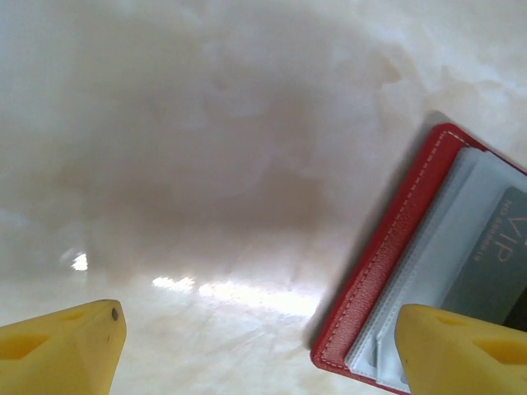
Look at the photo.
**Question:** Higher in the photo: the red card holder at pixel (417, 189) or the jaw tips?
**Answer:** In the photo, the red card holder at pixel (417, 189) appears higher than the jaw tips.

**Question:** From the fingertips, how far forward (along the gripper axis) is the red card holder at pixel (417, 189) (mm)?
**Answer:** Looks like 39mm.

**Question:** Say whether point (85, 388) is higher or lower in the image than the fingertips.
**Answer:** In the image, point (85, 388) appears lower than the fingertips.

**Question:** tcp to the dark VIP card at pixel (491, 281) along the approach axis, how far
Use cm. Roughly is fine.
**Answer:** Close to 3cm.

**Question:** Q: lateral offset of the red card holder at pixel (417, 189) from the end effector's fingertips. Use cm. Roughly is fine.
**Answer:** It comes to 6cm right.

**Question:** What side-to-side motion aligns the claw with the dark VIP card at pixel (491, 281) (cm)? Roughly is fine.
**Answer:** Roughly 9cm right.

